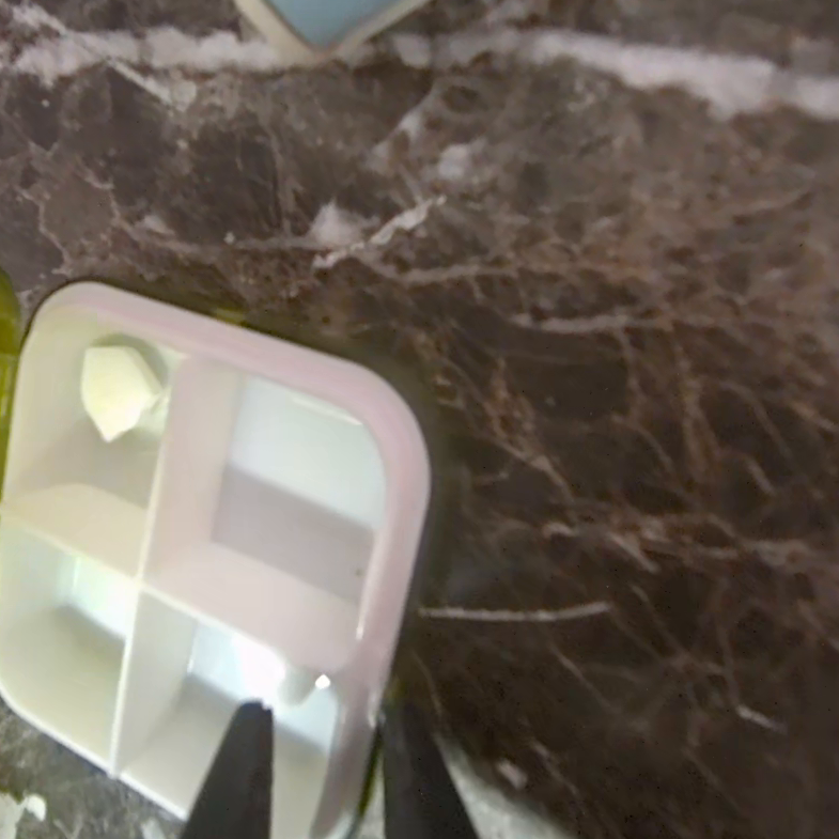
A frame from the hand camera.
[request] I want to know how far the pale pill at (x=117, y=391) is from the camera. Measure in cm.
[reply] It's 11 centimeters away.
